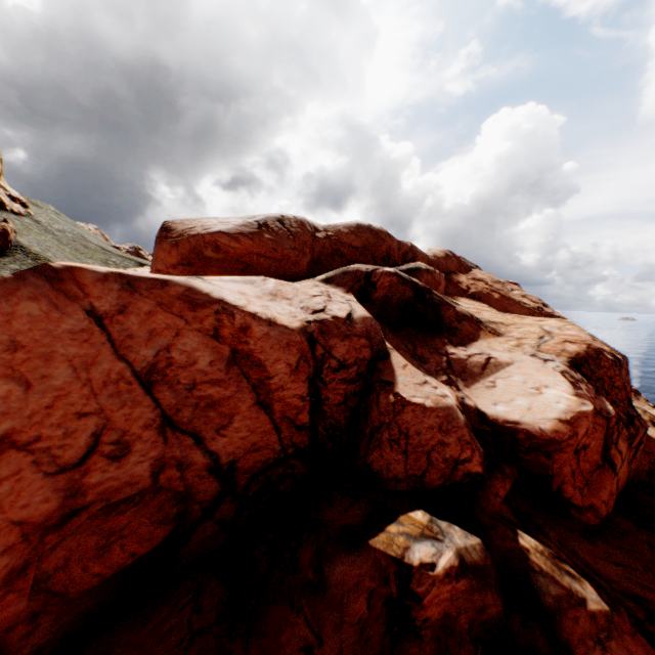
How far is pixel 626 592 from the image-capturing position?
39.8ft

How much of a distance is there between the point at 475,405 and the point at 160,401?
46.3 feet

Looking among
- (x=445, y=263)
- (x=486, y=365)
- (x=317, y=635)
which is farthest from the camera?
(x=445, y=263)

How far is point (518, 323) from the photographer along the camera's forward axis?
24094 mm

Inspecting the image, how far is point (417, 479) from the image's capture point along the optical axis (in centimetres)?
1368

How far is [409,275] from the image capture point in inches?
972

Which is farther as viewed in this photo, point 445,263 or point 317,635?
point 445,263

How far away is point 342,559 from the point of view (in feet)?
36.5

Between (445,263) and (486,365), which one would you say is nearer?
(486,365)

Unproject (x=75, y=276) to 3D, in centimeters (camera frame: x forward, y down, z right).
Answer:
(1117, -173, -861)

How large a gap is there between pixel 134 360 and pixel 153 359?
2.04 ft

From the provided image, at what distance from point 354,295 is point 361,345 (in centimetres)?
556

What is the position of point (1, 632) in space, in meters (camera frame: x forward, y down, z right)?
(8.68, 8.10, -8.64)

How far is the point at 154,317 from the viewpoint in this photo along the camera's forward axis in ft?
41.2

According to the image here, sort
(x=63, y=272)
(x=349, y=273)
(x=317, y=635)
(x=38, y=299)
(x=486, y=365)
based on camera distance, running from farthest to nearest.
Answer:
(x=349, y=273) > (x=486, y=365) > (x=63, y=272) > (x=38, y=299) > (x=317, y=635)

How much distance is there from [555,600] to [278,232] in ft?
78.4

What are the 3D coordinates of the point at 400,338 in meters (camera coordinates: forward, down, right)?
(19.61, 0.64, 4.38)

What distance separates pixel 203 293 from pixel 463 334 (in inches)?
638

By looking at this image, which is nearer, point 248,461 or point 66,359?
point 66,359

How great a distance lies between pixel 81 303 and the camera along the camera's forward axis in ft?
36.2

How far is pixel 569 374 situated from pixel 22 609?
23.7 meters

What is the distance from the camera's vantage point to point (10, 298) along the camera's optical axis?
9.81 meters

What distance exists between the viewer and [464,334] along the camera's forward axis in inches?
845
